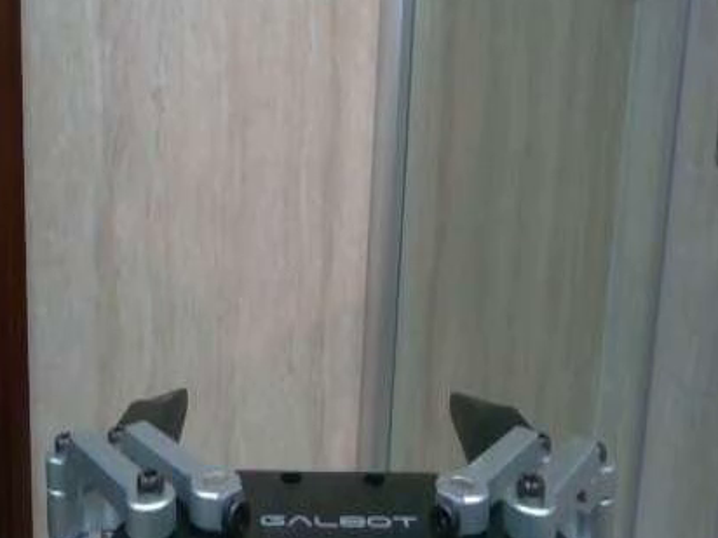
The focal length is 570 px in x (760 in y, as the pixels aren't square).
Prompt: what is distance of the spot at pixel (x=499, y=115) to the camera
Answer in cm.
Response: ~73 centimetres.

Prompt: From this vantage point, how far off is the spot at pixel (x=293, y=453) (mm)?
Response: ~821 millimetres.

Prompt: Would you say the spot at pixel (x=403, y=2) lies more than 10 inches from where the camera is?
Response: Yep.

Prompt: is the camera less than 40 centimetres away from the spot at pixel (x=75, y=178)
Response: Nope.

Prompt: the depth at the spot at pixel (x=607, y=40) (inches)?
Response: ~25 inches.

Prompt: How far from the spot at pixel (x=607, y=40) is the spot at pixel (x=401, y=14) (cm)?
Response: ~28 centimetres.

